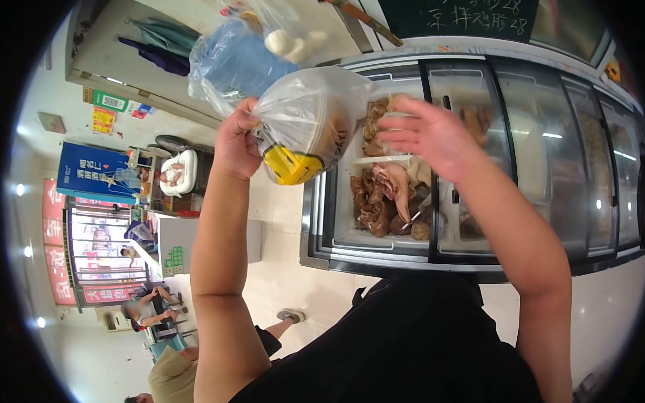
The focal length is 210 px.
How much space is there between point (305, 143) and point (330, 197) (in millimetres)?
499

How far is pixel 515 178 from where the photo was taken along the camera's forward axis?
0.411 metres

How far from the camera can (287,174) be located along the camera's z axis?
0.266m

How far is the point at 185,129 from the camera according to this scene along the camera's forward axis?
1.319 meters

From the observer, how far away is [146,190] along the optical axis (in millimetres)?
1914

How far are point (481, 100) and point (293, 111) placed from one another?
0.812 meters

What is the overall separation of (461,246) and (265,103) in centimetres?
65.2

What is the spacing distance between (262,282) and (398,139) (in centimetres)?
190.5

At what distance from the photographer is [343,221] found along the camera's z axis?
2.659ft

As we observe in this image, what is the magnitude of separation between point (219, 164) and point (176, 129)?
1600mm

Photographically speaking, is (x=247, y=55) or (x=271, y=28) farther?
(x=247, y=55)

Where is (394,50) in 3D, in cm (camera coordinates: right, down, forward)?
(26.0, -56.3, 60.4)

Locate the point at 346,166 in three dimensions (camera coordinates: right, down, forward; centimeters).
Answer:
(9.5, -13.8, 82.3)

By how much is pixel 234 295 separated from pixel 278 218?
4.641ft

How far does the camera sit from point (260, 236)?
188.1cm

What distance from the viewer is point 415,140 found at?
28.9 centimetres

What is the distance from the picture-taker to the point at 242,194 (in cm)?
30.9

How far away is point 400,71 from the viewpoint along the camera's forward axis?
65.0 cm

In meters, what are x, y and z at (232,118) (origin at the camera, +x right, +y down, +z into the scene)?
(-0.114, -0.103, 0.233)
